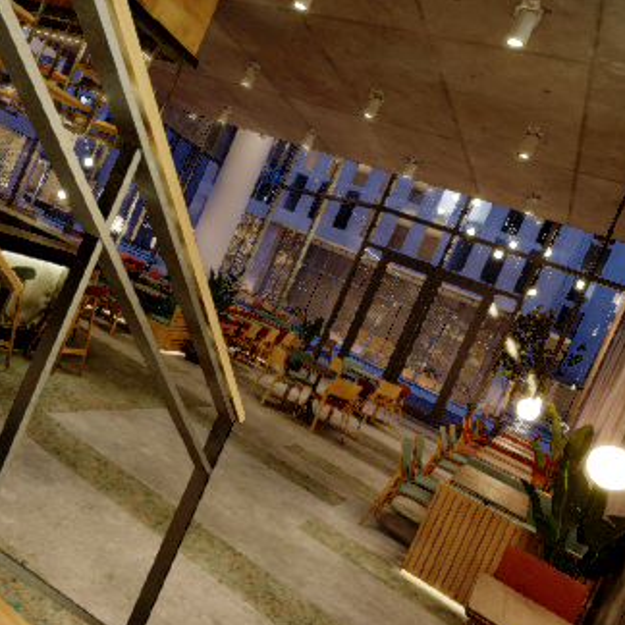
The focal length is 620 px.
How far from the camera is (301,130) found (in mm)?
11860

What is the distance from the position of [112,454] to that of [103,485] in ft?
1.99

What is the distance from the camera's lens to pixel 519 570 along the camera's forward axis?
401 centimetres

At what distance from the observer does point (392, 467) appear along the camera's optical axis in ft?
29.6

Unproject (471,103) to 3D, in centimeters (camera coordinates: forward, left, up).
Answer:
(760, -182, 251)

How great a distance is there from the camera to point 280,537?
4767 mm

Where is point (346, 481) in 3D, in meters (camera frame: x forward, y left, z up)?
(7.19, -0.31, -1.87)

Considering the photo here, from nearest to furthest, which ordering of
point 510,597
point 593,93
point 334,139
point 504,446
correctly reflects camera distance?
point 510,597 < point 593,93 < point 504,446 < point 334,139

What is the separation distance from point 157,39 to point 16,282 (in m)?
4.62

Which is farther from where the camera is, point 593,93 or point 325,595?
point 593,93

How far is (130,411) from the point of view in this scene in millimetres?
5918

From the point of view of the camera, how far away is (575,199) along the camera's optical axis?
9.81 metres

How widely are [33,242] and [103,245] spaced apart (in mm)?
4624

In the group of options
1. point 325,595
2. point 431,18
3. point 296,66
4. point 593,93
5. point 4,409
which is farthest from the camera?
point 296,66

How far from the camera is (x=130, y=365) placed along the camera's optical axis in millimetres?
7719

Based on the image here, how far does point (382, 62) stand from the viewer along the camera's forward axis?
734 cm

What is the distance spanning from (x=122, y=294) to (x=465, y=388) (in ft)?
126

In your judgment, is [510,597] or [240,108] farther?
[240,108]

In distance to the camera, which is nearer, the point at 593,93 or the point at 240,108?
the point at 593,93

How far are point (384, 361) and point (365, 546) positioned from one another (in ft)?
103

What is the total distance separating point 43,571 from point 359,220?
40.2m

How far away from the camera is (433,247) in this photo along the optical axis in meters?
48.5

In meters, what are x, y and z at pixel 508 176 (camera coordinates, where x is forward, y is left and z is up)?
(9.91, -2.89, 2.11)
